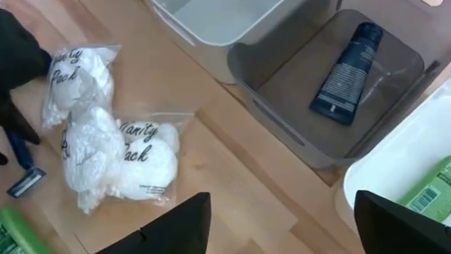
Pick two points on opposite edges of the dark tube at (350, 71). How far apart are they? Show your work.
Real size ~ 10.7 cm
Edge pixels: (329, 117), (374, 23)
Apparent size = sqrt((374 - 329)**2 + (117 - 23)**2) = 104 px
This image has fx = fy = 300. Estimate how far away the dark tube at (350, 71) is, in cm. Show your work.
Depth = focal length * real size / apparent size = 300 * 10.7 / 104 = 30.9 cm
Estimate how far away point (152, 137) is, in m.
0.285
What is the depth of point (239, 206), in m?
0.286
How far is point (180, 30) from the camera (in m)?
0.273
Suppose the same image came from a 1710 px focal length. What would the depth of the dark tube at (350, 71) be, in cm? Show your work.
Depth = focal length * real size / apparent size = 1710 * 10.7 / 104 = 175.9 cm
